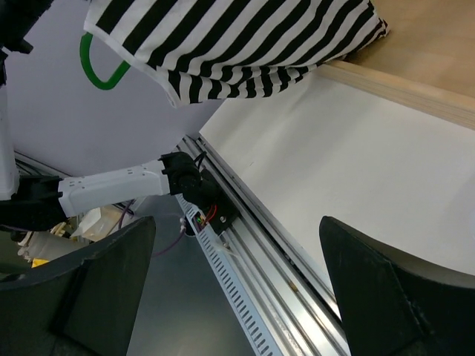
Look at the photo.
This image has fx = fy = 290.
Looking at this frame, should the TCP go left to align with the fabric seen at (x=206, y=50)? Reply YES or NO.
YES.
How far away from the viewer does the fabric sit in inches?
Roughly 16.9 inches.
